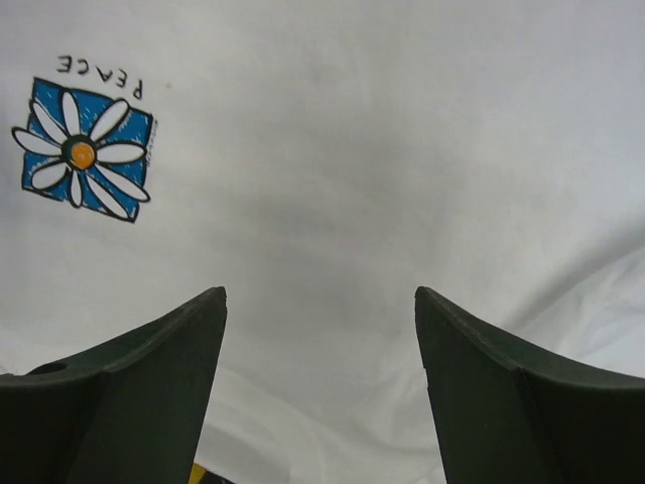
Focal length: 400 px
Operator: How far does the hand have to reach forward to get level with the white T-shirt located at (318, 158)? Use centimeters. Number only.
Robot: 9.5
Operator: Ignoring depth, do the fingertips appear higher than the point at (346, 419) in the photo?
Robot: yes
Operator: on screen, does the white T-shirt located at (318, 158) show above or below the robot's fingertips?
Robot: above
